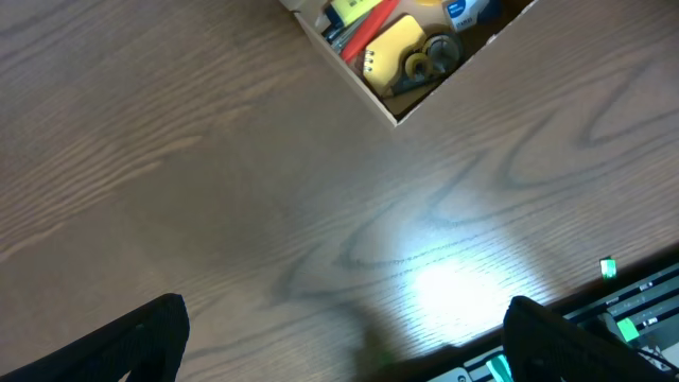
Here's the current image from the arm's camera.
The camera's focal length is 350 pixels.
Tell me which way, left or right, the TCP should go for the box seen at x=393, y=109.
right
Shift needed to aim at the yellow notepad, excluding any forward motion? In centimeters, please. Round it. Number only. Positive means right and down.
[7, -6]
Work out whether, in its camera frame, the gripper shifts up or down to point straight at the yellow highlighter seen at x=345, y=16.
up
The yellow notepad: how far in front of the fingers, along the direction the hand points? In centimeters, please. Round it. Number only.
34
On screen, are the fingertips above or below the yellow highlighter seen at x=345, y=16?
below
